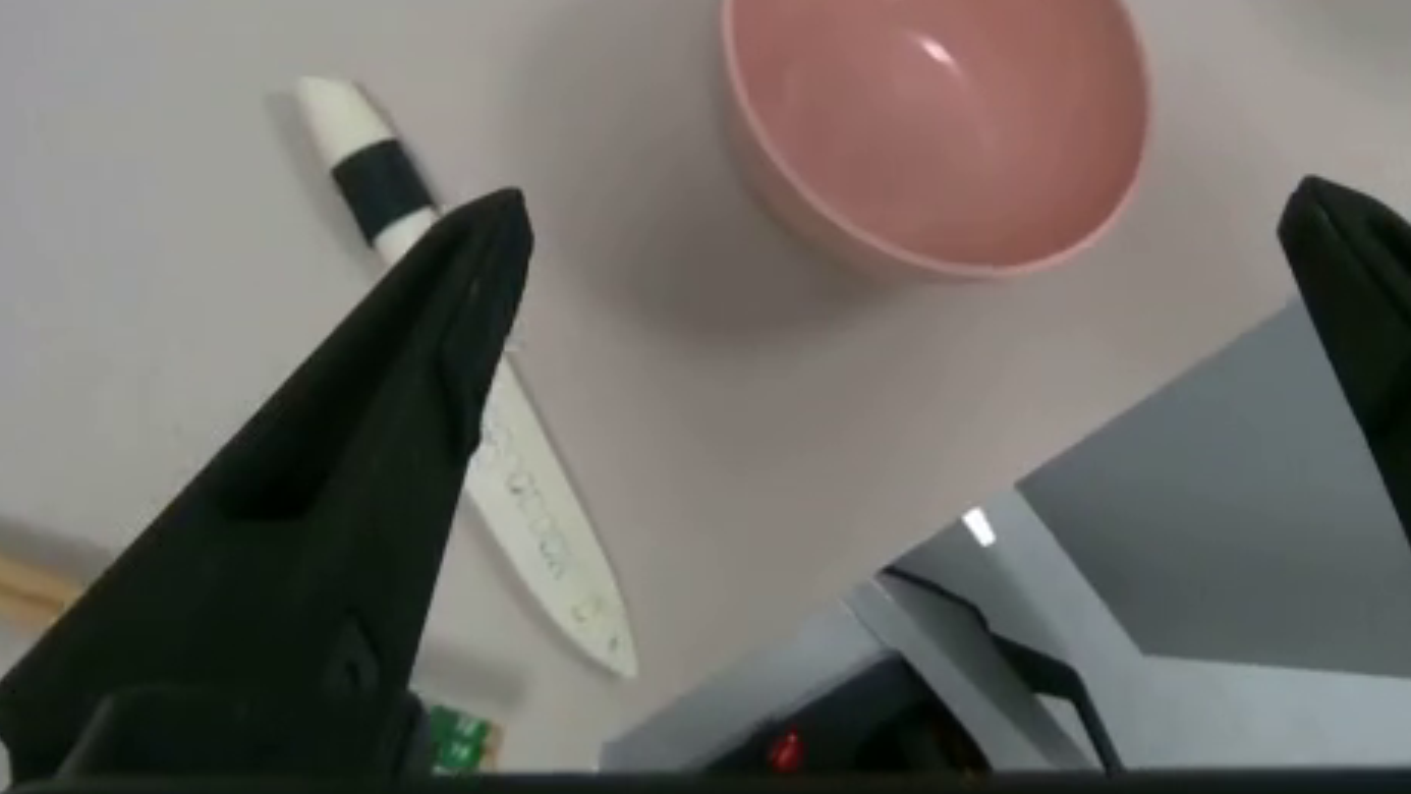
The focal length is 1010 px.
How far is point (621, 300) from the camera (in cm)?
33.4
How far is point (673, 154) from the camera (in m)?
0.36
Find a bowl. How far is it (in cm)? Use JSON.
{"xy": [929, 38], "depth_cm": 38.1}
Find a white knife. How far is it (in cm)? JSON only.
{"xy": [517, 480], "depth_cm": 29.8}
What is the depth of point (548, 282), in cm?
32.7
